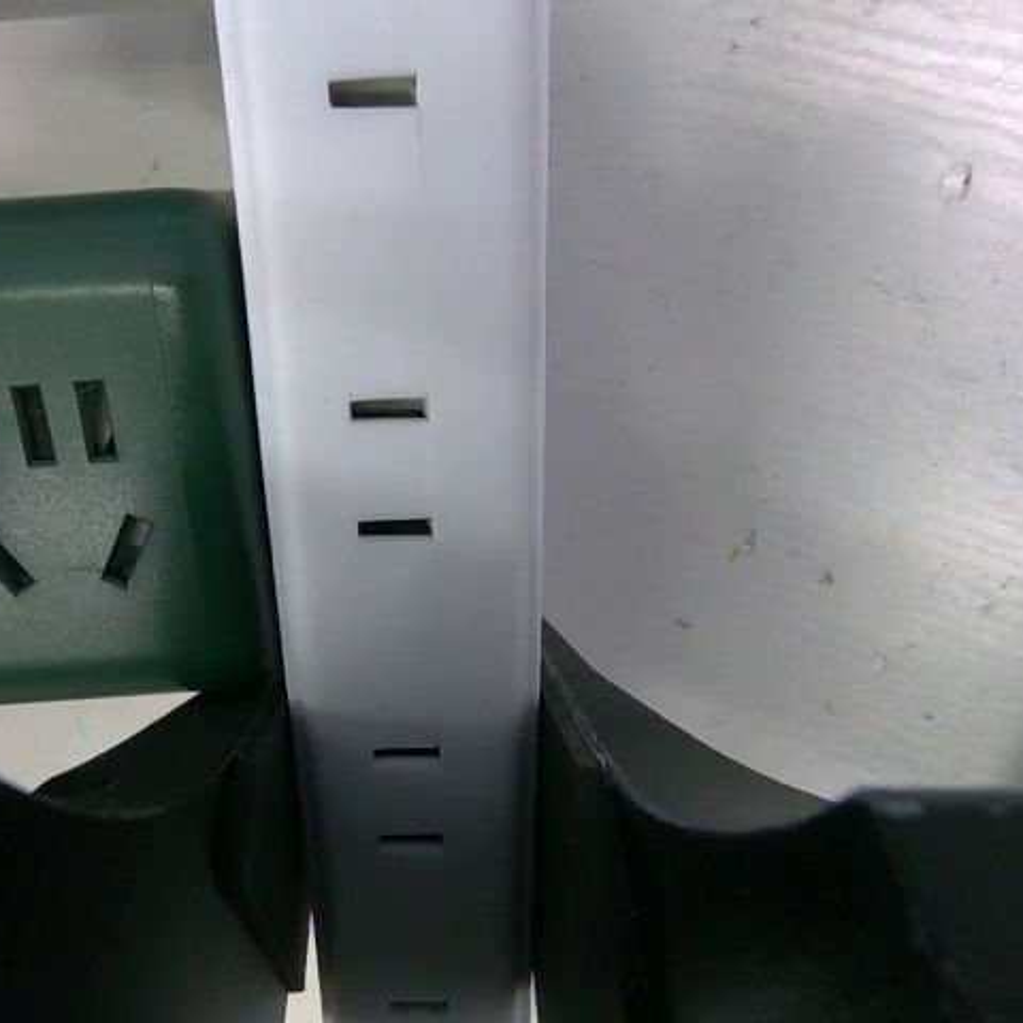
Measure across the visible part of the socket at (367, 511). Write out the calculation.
Physical span: about 2.9 cm
Edges: (269, 511), (540, 511)
Span in the image = 540 - 269 = 271 px
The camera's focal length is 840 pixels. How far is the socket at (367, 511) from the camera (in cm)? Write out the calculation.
Distance = focal length * physical span / span in the image = 840 * 2.9 / 271 = 9.0 cm
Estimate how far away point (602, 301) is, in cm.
14.7
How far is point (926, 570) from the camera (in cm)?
14.1
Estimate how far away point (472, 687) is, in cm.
9.7
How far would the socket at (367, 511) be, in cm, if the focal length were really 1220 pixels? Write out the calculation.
Distance = focal length * physical span / span in the image = 1220 * 2.9 / 271 = 13.1 cm
